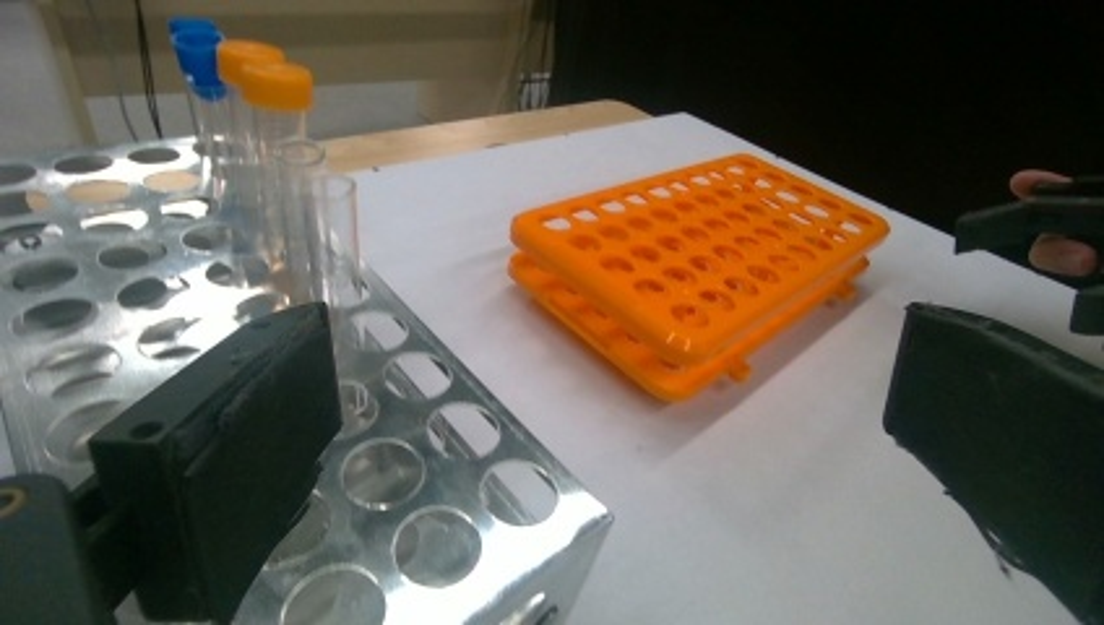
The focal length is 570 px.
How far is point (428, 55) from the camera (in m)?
1.681
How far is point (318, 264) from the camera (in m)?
0.193
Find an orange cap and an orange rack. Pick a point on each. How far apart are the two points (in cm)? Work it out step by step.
Orange cap: at (277, 84), depth ≈ 17.6 cm
Orange rack: at (680, 261), depth ≈ 28.8 cm
Offset in the image plane ≈ 15.8 cm
Depth offset = 28.8 − 17.6 = 11.2 cm
Total distance = √(offset in the image plane² + depth offset²) = √(15.8² + 11.2²) = 19.4 cm
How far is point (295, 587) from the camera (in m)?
0.110
